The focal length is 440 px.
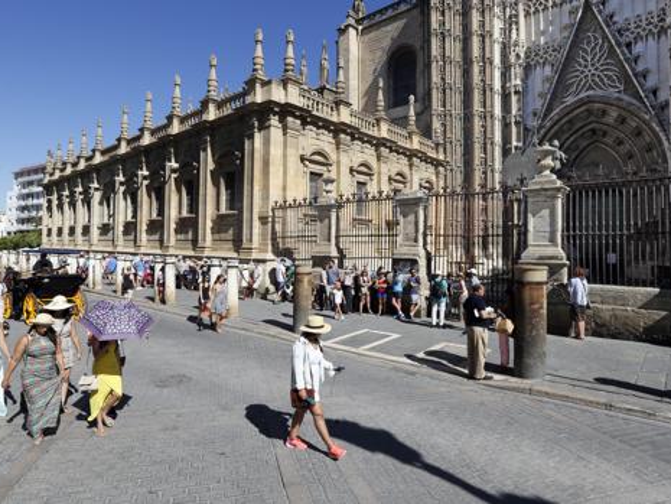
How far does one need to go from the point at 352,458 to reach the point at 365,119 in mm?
19591

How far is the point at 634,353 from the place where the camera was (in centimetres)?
810

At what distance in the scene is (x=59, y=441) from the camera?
450cm

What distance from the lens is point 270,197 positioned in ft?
56.8

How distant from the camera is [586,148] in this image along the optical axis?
23.0m

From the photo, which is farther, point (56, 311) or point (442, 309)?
point (442, 309)

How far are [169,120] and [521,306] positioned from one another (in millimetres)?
21798

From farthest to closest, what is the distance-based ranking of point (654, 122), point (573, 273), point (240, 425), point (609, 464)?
point (654, 122), point (573, 273), point (240, 425), point (609, 464)

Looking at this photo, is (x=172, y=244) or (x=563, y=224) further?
(x=172, y=244)

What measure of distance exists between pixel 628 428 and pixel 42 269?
15159 millimetres

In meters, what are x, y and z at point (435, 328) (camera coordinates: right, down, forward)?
(2.46, 1.89, 10.80)

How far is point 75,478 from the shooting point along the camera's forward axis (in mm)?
3713

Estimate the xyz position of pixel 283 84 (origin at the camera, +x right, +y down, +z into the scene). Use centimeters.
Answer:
(-209, -672, 1747)

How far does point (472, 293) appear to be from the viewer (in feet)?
23.4

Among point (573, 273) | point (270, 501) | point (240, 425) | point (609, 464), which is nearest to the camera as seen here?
point (270, 501)

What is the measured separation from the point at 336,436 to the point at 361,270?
9.61m

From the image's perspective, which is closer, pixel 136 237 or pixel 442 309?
pixel 442 309

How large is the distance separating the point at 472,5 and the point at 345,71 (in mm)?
9935

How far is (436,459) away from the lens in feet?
13.4

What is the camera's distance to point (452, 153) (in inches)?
1013

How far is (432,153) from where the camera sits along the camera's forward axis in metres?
25.8

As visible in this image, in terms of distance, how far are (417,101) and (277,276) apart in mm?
18054

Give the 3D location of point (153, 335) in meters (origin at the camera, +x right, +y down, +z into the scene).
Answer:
(-4.15, 1.91, 9.90)
